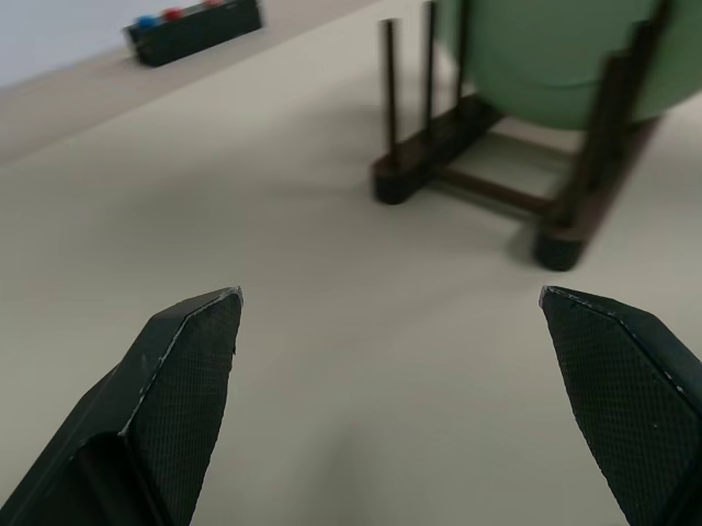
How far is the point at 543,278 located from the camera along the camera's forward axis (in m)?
0.21

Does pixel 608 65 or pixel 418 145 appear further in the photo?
pixel 418 145

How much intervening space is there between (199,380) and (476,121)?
28.0 cm

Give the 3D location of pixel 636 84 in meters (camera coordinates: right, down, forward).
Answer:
(0.121, -0.077, 0.184)

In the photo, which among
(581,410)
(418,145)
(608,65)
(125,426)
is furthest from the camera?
(418,145)

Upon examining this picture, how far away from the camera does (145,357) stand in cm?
6.6

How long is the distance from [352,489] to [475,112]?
0.26 metres

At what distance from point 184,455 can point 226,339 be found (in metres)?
0.03

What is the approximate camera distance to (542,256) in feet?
0.69

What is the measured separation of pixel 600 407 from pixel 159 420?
75 millimetres

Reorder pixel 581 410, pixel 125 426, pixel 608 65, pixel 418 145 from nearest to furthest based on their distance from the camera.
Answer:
pixel 125 426
pixel 581 410
pixel 608 65
pixel 418 145

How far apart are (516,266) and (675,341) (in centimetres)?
15.0

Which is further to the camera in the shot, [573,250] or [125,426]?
[573,250]

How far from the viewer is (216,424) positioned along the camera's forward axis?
0.277 feet

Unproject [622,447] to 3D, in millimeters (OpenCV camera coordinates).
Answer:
(45, 31, 72)

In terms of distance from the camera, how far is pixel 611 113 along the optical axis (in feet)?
0.61

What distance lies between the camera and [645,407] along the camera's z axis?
0.07 metres

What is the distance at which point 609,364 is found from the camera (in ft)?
0.25

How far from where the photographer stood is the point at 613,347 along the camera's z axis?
0.246 feet

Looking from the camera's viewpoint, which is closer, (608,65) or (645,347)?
(645,347)

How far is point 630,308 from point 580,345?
0.039 feet

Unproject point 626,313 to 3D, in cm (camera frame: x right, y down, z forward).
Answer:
(4.9, 0.9, 7.6)

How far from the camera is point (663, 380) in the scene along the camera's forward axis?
2.48 inches
